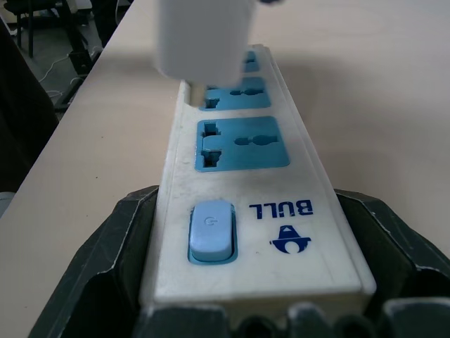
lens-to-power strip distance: 0.067 m.
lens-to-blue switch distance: 0.072 m.
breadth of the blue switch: 0.011 m.
